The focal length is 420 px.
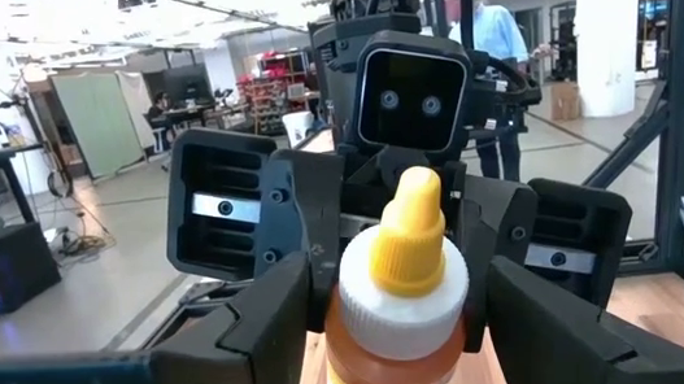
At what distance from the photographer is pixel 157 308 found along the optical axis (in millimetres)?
2573

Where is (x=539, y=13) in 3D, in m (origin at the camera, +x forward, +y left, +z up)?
(5.193, -2.501, 2.261)

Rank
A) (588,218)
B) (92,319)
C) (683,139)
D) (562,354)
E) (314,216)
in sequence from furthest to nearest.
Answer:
(92,319) → (683,139) → (588,218) → (314,216) → (562,354)

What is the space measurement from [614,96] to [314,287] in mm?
5936

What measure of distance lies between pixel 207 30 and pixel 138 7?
2.558 ft

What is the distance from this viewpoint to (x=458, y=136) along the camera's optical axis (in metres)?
0.19

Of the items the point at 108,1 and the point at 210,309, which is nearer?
the point at 210,309

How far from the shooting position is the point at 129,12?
202.88 inches

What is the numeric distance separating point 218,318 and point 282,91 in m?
5.70

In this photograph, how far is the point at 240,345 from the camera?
62 mm

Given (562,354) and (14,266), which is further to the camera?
(14,266)

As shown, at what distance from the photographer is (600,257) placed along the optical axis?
16.7cm

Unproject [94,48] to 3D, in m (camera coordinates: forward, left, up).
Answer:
(5.223, 2.934, 1.701)

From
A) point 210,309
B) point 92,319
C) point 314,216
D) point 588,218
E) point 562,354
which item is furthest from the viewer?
point 92,319

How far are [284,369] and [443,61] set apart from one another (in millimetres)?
143

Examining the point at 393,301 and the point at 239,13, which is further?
the point at 239,13

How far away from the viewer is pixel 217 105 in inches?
218.92

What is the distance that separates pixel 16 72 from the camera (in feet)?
15.29

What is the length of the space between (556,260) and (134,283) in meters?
3.27

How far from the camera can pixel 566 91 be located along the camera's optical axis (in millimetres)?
5262

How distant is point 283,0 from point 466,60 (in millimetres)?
5528

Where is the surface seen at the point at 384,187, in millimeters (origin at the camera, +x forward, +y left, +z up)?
(183, -19, 2)

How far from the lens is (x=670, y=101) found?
49.9 cm
